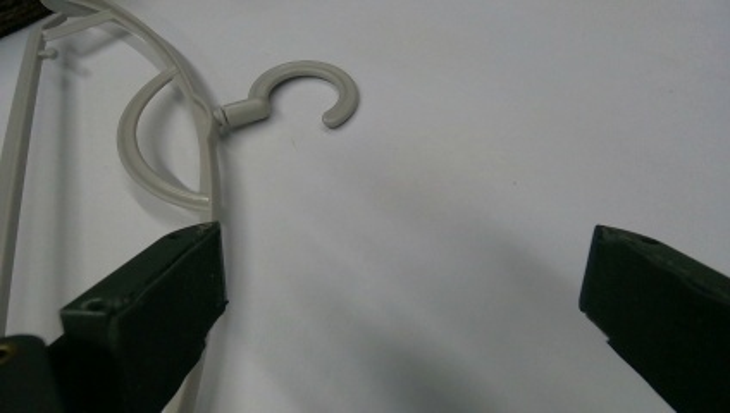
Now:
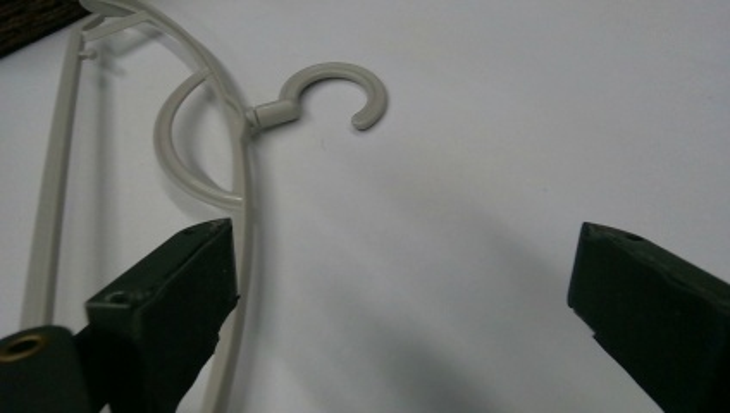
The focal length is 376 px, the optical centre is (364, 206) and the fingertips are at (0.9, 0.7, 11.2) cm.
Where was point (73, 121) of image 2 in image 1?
[32, 123]
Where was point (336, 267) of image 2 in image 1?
[310, 267]
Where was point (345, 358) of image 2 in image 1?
[322, 358]
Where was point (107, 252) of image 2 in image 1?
[68, 257]
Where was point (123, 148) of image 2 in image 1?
[85, 150]
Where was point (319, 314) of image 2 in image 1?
[293, 313]
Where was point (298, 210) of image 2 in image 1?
[268, 210]
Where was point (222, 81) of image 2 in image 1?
[190, 80]
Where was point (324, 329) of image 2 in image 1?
[299, 329]
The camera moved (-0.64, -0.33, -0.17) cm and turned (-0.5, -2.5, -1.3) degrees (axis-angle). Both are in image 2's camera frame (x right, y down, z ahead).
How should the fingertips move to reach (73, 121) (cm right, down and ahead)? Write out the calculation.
In image 1: (32, 123)
Lens distortion: small
Corrected for the turn = (32, 123) rotated by (0.5, 2.5, 1.3) degrees = (61, 116)
Parallax in x = 61 - 73 = -12 px
Pixels from centre = 61 - 364 = -303 px
Depth = (focal length · move right - pixels from centre · move ahead) / parallax = (376 · (-0.64) - (-303) · (-0.17)) / (-12) = (-240.64 - 51.51) / (-12) = -292.15 / (-12) = 24.3 cm
Right of the camera ≈ -19.1 cm
Down from the camera ≈ -5.6 cm
From the fingertips = (right, down, depth) - fingertips = (-19.1, -5.6, 24.3) - (0.9, 0.7, 11.2) = (-20.0, -6.3, 13.1) cm
Between the fingers? no
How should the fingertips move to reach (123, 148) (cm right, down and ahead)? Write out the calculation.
In image 1: (85, 150)
Lens distortion: small, but the shift is too small to rely on once the turn is undone
Depth ≈ 23.2 cm
Right of the camera ≈ -15.1 cm
Down from the camera ≈ -3.6 cm
From the fingertips = (right, down, depth) - fingertips = (-15.1, -3.6, 23.2) - (0.9, 0.7, 11.2) = (-16.0, -4.3, 12.0) cm
Between the fingers? no
